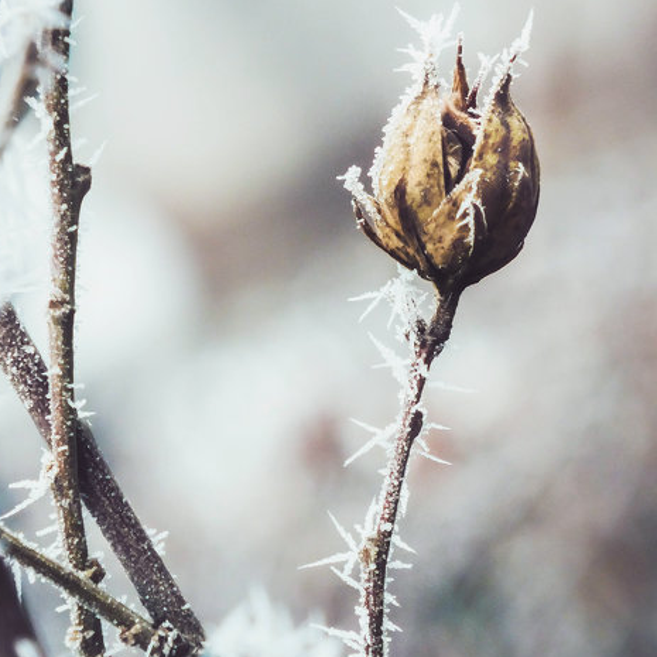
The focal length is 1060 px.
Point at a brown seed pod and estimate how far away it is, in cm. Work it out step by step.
Position in the image: (452, 182)
Edge pixels: (430, 279), (461, 50)
Apparent size = √((461 - 430)² + (279 - 50)²) = 231 px
Physical size ≈ 2.1 cm
Distance = focal length · physical size / apparent size = 1060 · 2.1 / 231 = 9.6 cm
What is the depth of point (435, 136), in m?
0.097
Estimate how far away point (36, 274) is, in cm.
9.1
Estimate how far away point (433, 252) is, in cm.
9.8
